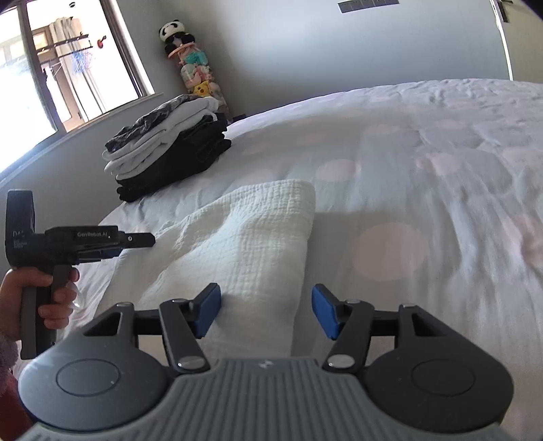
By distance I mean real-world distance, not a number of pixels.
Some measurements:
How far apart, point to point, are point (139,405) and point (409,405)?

0.057m

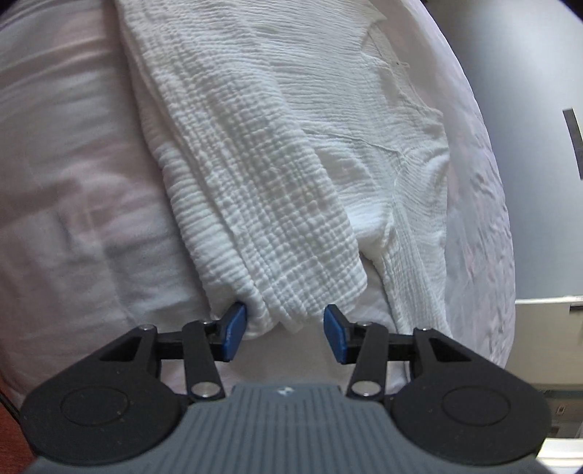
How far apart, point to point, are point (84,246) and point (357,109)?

0.284m

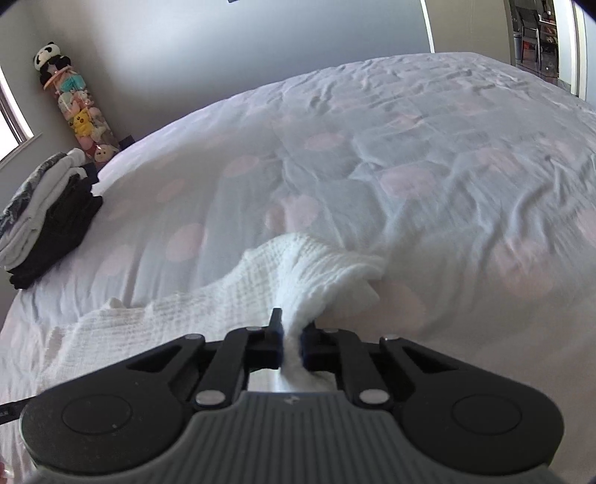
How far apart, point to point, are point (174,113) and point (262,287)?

1.912m

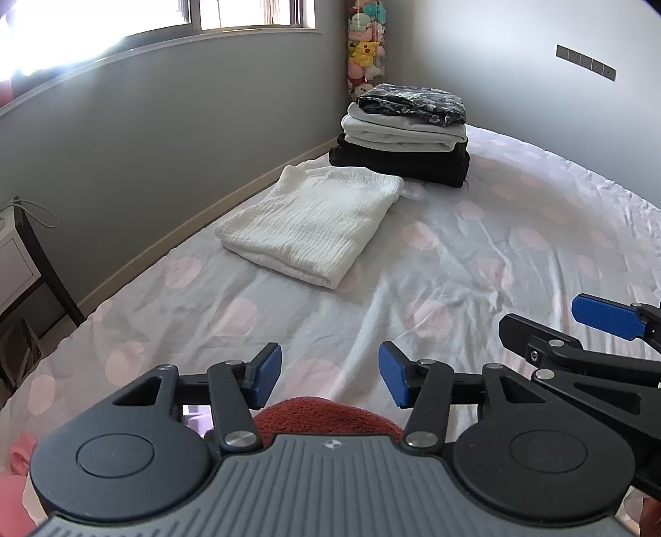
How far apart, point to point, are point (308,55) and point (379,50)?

0.525m

